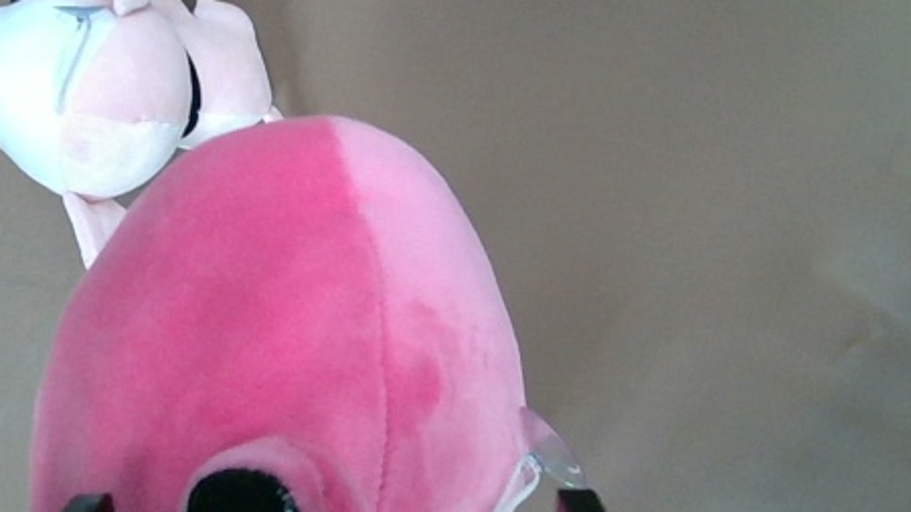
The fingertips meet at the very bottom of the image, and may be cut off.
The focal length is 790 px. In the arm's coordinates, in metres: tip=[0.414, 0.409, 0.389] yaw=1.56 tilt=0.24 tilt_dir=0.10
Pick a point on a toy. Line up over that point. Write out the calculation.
Toy: at (88, 81)
Spot straight below the gripper: (348, 105)
Offset right in the image ≈ -0.116 m
Offset up in the image ≈ 0.051 m
Image right, in the arm's axes = (cos(yaw), sin(yaw)) = (cos(1.56), sin(1.56)) = (0.011, 1.000)
Image up, in the arm's axes = (-sin(yaw), cos(yaw)) = (-1.000, 0.011)
Move = offset right × image right + offset up × image up = -0.116 × (0.011, 1.000) + 0.051 × (-1.000, 0.011) = (-0.052, -0.115) m
Target = tip + move = (0.414, 0.409) + (-0.052, -0.115) = (0.362, 0.294) m
Length of the move = √((-0.052)² + (-0.115)²) = 0.126 m
Lined up before the move (within 0.02 m)? 0.126 ≥ 0.02, so no
